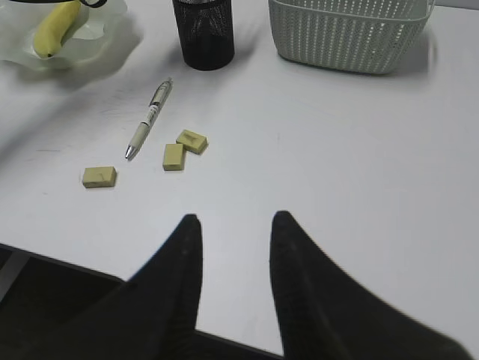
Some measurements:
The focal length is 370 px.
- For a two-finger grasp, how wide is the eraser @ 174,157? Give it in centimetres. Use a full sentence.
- The eraser @ 174,157 is roughly 2.2 cm across.
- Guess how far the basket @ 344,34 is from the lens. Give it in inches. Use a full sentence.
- Measured from the camera, the basket @ 344,34 is 17.2 in away.
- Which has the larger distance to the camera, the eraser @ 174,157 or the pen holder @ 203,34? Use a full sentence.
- Between the eraser @ 174,157 and the pen holder @ 203,34, the more distant from the lens is the pen holder.
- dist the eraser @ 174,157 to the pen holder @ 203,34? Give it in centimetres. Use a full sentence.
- The direct distance between the eraser @ 174,157 and the pen holder @ 203,34 works out to 17.4 cm.
